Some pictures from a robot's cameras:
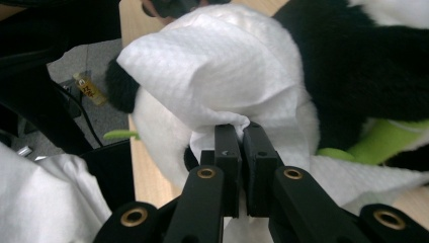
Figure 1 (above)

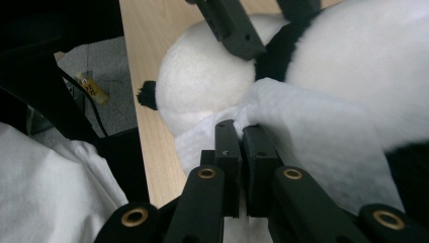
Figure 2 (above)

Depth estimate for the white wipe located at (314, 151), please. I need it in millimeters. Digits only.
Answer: 101
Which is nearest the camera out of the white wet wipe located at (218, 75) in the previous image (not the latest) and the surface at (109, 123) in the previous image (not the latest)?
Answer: white wet wipe located at (218, 75) in the previous image (not the latest)
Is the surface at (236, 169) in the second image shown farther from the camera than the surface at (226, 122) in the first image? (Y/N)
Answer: N
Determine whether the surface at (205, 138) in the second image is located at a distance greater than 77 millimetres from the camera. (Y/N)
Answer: Y
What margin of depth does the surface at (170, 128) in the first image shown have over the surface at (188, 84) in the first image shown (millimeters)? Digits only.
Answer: 31
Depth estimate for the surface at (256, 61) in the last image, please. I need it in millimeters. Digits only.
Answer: 130
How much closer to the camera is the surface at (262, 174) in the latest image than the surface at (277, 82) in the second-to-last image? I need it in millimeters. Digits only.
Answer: 33
